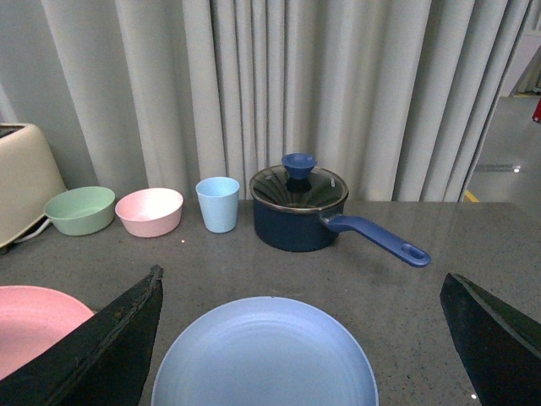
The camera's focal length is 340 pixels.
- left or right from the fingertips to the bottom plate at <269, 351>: left
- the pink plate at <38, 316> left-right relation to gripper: left
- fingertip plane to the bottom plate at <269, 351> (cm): 18.1
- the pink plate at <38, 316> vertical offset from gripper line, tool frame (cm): down 25.3
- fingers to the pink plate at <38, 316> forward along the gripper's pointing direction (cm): 21.1
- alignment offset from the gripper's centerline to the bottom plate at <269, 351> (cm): left 1.0 / down 27.5
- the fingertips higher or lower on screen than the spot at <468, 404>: higher
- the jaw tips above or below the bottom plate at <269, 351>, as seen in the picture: above
